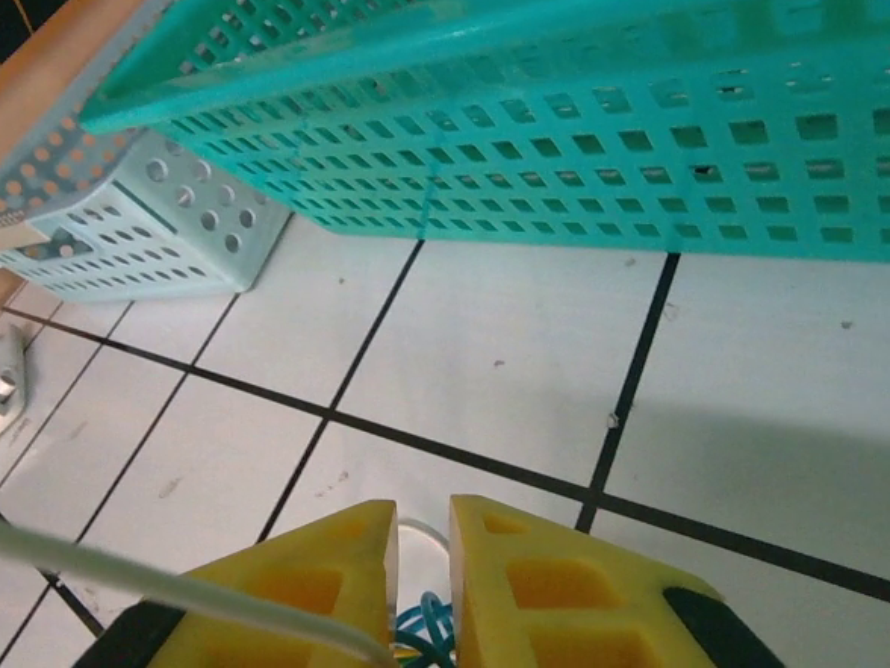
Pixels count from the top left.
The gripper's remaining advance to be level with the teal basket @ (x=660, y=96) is 5 centimetres.
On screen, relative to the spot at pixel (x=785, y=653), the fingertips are higher.
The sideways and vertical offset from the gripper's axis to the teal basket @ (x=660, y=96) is 4 centimetres to the right and 6 centimetres up.
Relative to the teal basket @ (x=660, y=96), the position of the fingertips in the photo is lower.
